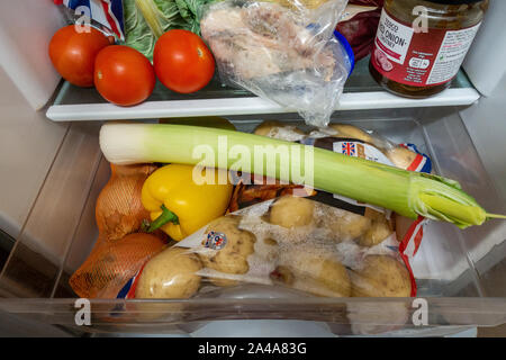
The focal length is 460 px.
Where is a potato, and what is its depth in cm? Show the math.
Pixel: (314, 272)
Edge pixels: (279, 260), (350, 285)
Apparent size = √((350 − 279)² + (285 − 260)²) = 75 px
True size ≈ 6.6 cm
Depth = focal length × true size ÷ apparent size = 460 × 6.6 ÷ 75 = 40.5 cm
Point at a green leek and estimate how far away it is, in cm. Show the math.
Pixel: (323, 167)
Edge pixels: (104, 129), (491, 217)
Apparent size = √((491 − 104)² + (217 − 129)²) = 397 px
True size ≈ 35.3 cm
Depth = focal length × true size ÷ apparent size = 460 × 35.3 ÷ 397 = 40.9 cm
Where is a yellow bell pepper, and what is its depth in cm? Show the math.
Pixel: (182, 200)
Edge pixels: (142, 200), (229, 199)
Apparent size = √((229 − 142)² + (200 − 199)²) = 87 px
True size ≈ 8.8 cm
Depth = focal length × true size ÷ apparent size = 460 × 8.8 ÷ 87 = 46.5 cm
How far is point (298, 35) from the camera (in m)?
0.394
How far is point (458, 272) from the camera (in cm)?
45.0
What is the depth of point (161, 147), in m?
0.440
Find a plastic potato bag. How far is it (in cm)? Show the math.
Pixel: (278, 254)
Edge pixels: (127, 284), (397, 250)
Apparent size = √((397 − 127)² + (284 − 250)²) = 272 px
True size ≈ 24.4 cm
Depth = focal length × true size ÷ apparent size = 460 × 24.4 ÷ 272 = 41.3 cm
